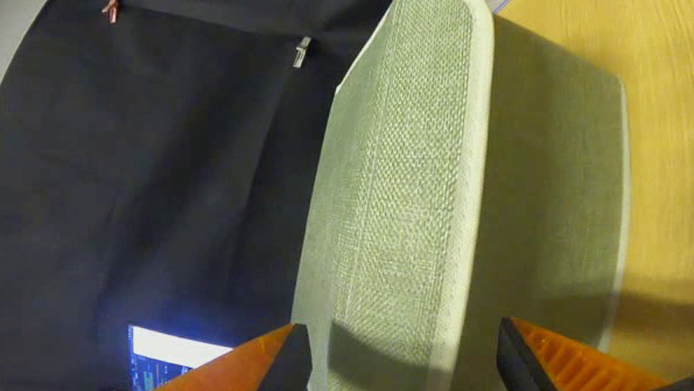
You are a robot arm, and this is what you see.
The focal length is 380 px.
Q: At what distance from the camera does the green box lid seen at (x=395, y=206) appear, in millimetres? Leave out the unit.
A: 151
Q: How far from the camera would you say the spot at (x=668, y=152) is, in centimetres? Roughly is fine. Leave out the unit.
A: 17
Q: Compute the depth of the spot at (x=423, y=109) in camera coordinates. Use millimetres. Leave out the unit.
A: 151
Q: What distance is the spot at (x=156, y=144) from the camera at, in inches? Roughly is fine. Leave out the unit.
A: 40
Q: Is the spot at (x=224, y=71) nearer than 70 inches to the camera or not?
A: yes
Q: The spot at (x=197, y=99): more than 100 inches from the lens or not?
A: no
